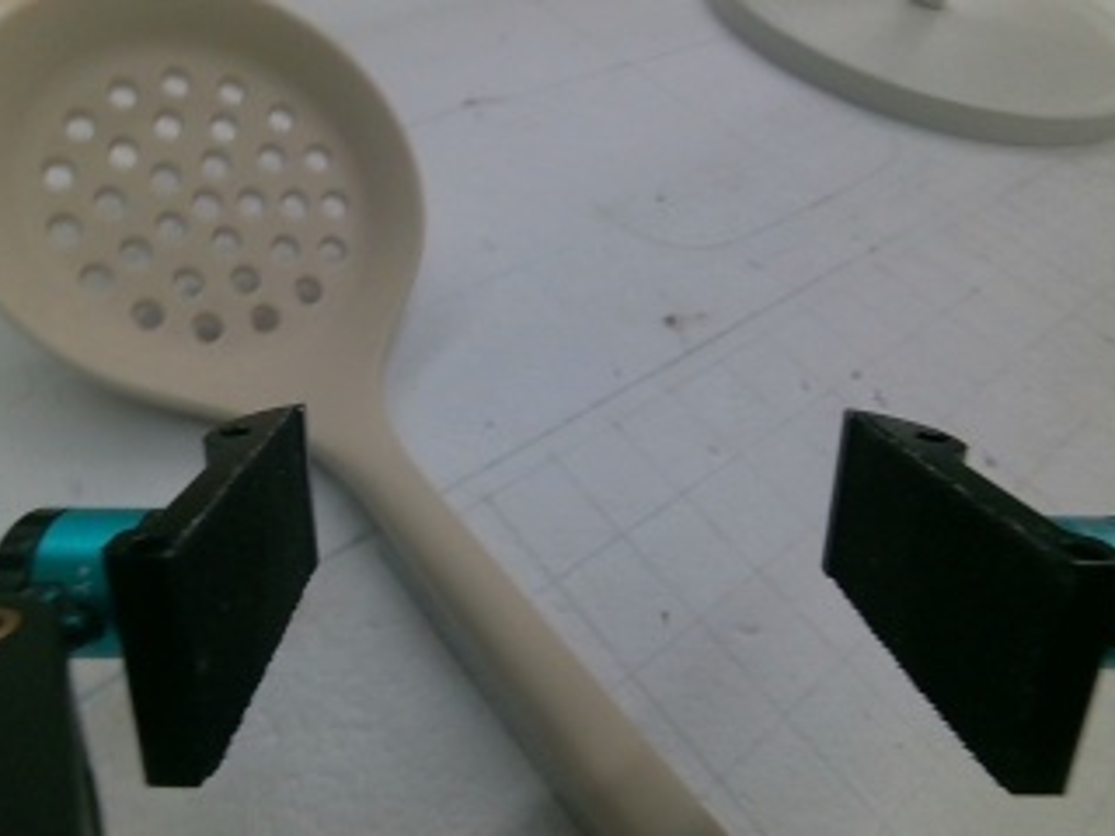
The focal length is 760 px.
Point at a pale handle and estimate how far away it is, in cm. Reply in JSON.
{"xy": [625, 792], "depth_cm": 13.3}
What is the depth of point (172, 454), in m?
0.17
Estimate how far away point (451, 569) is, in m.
0.16
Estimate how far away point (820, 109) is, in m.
0.31
